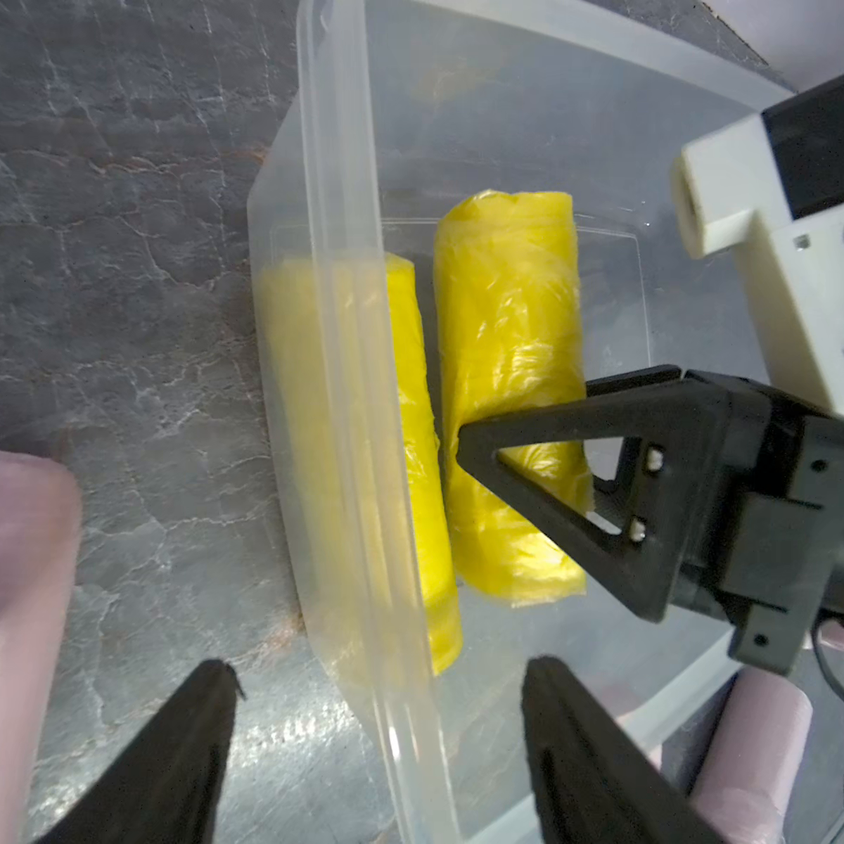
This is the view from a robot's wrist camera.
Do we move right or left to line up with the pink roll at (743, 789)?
right
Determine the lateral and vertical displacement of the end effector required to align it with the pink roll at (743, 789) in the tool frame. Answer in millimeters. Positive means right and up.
256, -272
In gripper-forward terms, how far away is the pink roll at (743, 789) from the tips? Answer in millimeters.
118
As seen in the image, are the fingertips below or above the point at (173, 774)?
above
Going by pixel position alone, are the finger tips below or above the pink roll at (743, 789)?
above
